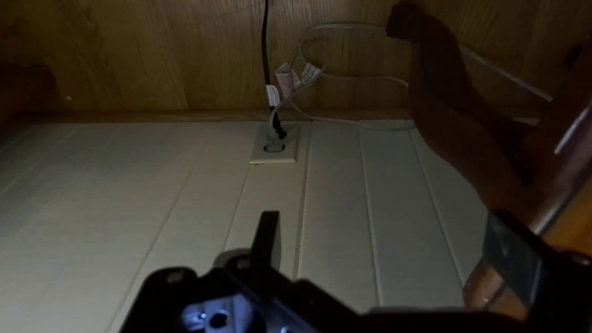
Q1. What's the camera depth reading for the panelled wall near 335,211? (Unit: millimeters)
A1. 466

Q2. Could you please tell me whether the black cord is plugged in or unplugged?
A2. The black cord is plugged into the outlet.

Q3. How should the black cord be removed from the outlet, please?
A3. Grip the plug itself and pull it straight out, rather than tugging on the cord.

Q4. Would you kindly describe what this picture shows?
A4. A dim view shows an electrical outlet with cords on a white panelled surface, next to a wood-grain surface, with a curved brown wooden piece on the right and dark gripper parts along the bottom.

